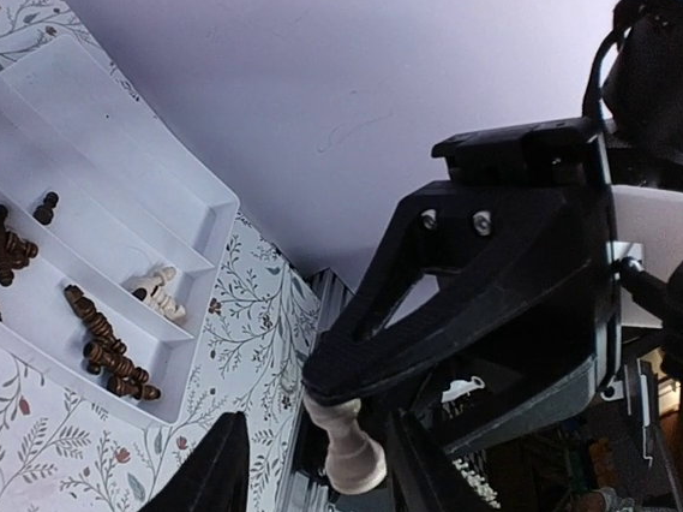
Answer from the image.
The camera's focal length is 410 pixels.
Could you work out how far sideways the hand needs to shift to line up with the pale cream chessman @ (357, 468) (cm)?

1.0 cm to the right

